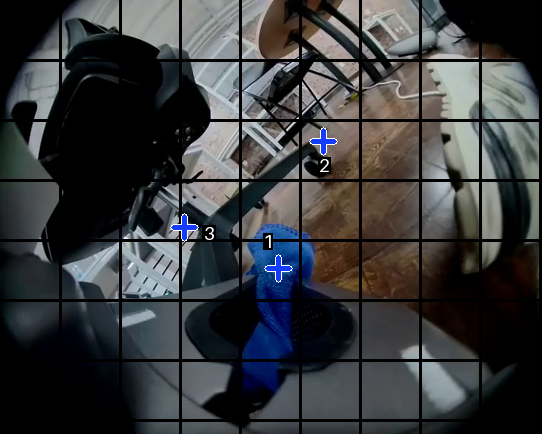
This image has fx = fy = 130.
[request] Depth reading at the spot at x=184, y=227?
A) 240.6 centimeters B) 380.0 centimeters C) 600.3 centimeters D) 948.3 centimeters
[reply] A)
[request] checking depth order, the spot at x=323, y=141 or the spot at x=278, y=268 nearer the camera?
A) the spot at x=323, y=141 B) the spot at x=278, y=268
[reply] B)
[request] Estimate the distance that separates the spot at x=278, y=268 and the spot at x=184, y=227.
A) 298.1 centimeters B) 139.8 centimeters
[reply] A)
